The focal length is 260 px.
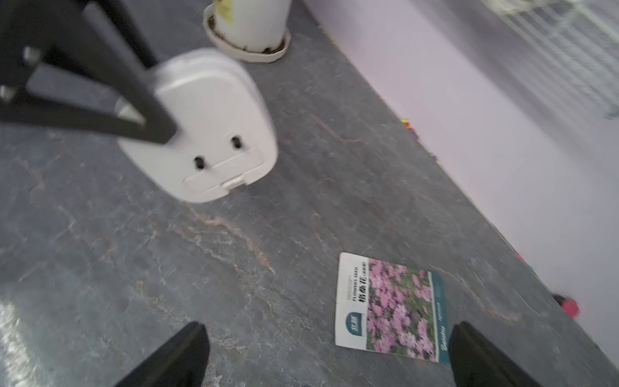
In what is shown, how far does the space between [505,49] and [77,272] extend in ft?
2.108

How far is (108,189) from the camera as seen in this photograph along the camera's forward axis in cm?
33.0

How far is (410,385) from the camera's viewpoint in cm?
31.4

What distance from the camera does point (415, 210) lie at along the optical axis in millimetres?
454

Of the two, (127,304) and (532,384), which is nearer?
(532,384)

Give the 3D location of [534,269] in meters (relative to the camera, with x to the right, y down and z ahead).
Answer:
(0.430, 0.135, 0.457)

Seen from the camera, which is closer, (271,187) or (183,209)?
(183,209)

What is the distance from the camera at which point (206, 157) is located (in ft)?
0.566

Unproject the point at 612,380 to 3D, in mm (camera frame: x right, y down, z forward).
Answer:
(521, 300, 403)

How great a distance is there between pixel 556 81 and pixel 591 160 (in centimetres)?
12.2

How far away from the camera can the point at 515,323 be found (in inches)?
15.81

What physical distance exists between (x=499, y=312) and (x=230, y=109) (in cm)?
49.5

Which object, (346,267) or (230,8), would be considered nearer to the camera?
(346,267)

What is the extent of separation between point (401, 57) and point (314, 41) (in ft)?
0.698

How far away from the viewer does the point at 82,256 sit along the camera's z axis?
290 mm

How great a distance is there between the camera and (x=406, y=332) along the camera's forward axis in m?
0.336

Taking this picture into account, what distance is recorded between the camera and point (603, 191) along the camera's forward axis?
353 mm

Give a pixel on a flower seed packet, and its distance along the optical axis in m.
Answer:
[392,307], 0.347 m
